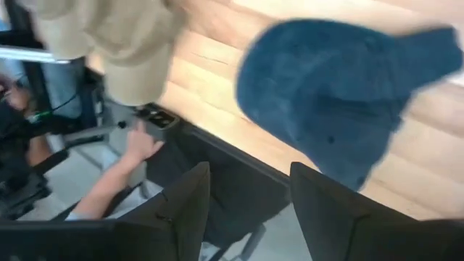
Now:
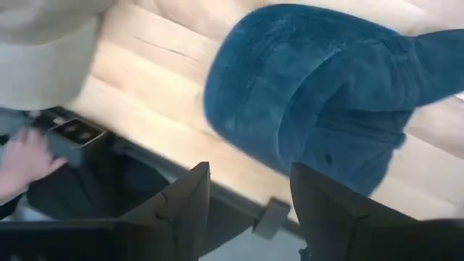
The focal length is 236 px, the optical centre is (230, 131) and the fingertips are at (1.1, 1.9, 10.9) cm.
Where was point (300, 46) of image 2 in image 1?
[299, 53]
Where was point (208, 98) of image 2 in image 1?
[238, 94]
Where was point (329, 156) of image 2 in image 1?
[332, 138]
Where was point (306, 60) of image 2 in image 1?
[303, 64]
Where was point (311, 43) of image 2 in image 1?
[307, 50]
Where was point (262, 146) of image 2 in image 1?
[280, 130]
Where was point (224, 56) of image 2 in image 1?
[245, 64]
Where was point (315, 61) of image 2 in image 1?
[310, 65]
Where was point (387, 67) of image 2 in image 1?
[369, 66]
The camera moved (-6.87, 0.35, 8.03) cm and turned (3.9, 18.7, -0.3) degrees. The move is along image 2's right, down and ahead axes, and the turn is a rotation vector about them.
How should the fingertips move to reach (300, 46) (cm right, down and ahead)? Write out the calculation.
Match in image 1: (299, 53)
Lens distortion: small
Corrected for the turn = (299, 53) rotated by (-3.9, -18.7, 0.3) degrees = (220, 73)
Disparity in x = 220 - 300 = -80 px
Pixels from centre = 220 - 230 = -10 px
Depth = (focal length * move right - pixels from centre * move ahead) / disparity = (236 * (-6.87) - (-10) * 8.03) / (-80) = (-1621.32 - (-80.3)) / (-80) = -1541.02 / (-80) = 19.3 cm
Right of the camera = (x - centre x) * depth / focal length = (300 - 230) * 19.3 / 236 = 5.7 cm
Down from the camera = (y - centre y) * depth / focal length = (46 - 131) * 19.3 / 236 = -7.0 cm
Offset = (right, down, depth) - fingertips = (5.7, -7.0, 19.3) - (1.1, 1.9, 10.9) = (4.6, -8.9, 8.4) cm
Between the fingers? no
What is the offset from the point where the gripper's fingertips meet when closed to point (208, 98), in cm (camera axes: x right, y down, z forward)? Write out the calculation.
Match in image 1: (238, 94)
Lens distortion: small
Corrected for the turn = (238, 94) rotated by (-3.9, -18.7, 0.3) degrees = (159, 109)
Disparity in x = 159 - 208 = -49 px
Pixels from centre = 159 - 230 = -71 px
Depth = (focal length * move right - pixels from centre * move ahead) / disparity = (236 * (-6.87) - (-71) * 8.03) / (-49) = (-1621.32 - (-570.13)) / (-49) = -1051.19 / (-49) = 21.5 cm
Right of the camera = (x - centre x) * depth / focal length = (208 - 230) * 21.5 / 236 = -2.0 cm
Down from the camera = (y - centre y) * depth / focal length = (98 - 131) * 21.5 / 236 = -3.0 cm
Offset = (right, down, depth) - fingertips = (-2.0, -3.0, 21.5) - (1.1, 1.9, 10.9) = (-3.1, -4.9, 10.6) cm
Between the fingers? no
